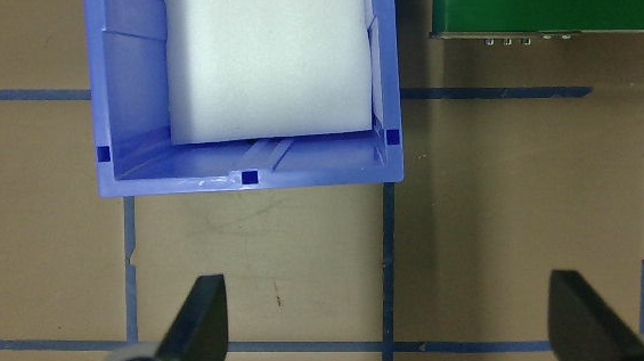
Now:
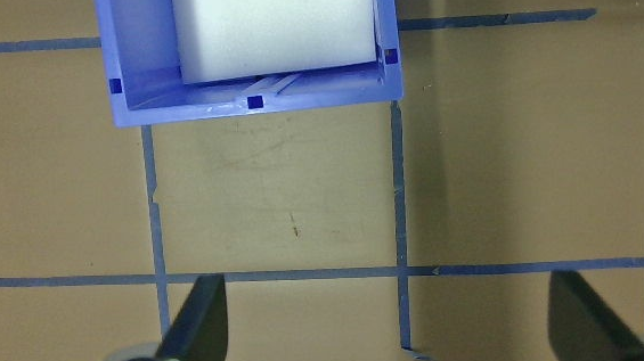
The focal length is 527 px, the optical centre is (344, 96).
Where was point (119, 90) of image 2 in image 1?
[107, 158]
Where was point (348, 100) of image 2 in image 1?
[347, 180]
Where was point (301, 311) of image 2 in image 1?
out of view
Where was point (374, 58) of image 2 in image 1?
[370, 127]
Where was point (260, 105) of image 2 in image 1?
[255, 181]
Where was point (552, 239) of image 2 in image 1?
[542, 319]
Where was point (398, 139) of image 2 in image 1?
[390, 209]
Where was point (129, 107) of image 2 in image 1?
[116, 176]
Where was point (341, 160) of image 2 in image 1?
[330, 227]
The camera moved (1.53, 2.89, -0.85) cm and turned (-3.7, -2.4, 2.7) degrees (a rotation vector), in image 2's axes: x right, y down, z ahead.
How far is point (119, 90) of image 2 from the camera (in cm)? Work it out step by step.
Match in image 1: (107, 158)
Lens distortion: small
Corrected for the turn = (107, 158) rotated by (3.7, 2.4, -2.7) degrees = (137, 133)
Parallax in y = 133 - 90 = 43 px
Pixels from centre = 133 - 96 = 37 px
Depth = (focal length × move down - pixels from centre × move ahead) / parallax = (527 × 2.89 - 37 × (-0.85)) / 43 = (1523.03 - (-31.45)) / 43 = 1554.48 / 43 = 36.2 cm
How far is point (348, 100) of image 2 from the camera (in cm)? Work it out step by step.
Match in image 1: (347, 180)
Lens distortion: small
Corrected for the turn = (347, 180) rotated by (3.7, 2.4, -2.7) degrees = (372, 145)
Parallax in y = 145 - 100 = 45 px
Pixels from centre = 145 - 96 = 49 px
Depth = (focal length × move down - pixels from centre × move ahead) / parallax = (527 × 2.89 - 49 × (-0.85)) / 45 = (1523.03 - (-41.65)) / 45 = 1564.68 / 45 = 34.8 cm
